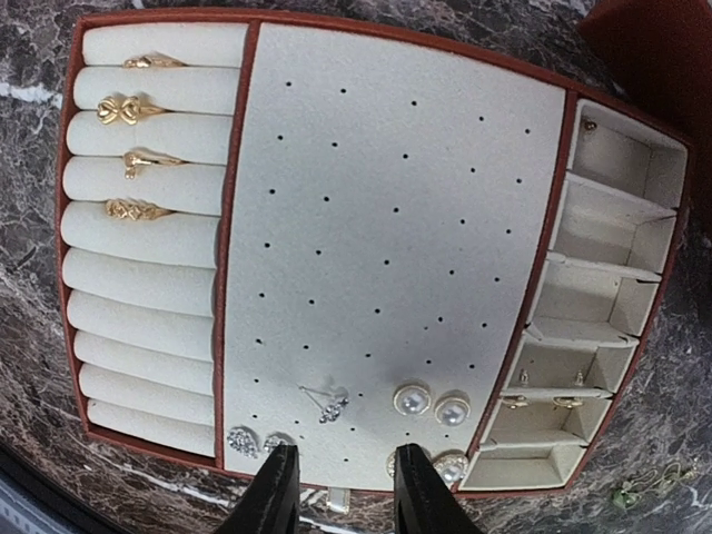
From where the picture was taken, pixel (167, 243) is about 10.0 centimetres away.
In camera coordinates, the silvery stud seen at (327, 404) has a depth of 11.6 centimetres.
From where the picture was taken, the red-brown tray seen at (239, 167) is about 9.5 centimetres away.
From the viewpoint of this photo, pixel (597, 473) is 16.2 centimetres away.
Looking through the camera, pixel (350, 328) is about 10.8 centimetres away.
